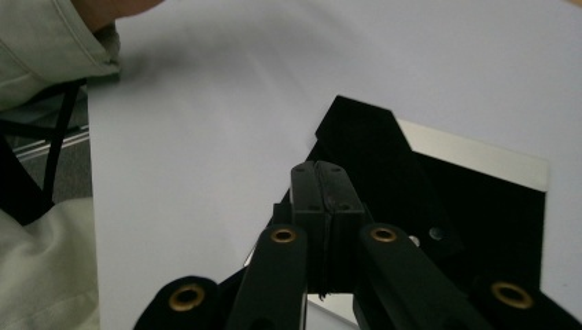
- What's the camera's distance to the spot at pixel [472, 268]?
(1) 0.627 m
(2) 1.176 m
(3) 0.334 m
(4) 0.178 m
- (4)
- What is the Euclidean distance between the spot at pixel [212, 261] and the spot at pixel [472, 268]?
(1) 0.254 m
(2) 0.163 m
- (2)
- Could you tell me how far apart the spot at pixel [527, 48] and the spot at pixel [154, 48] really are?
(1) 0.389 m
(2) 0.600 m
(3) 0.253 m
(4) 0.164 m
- (1)
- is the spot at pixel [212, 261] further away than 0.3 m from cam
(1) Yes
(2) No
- (2)
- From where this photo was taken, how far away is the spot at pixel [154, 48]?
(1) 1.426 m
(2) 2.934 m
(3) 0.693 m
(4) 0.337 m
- (4)
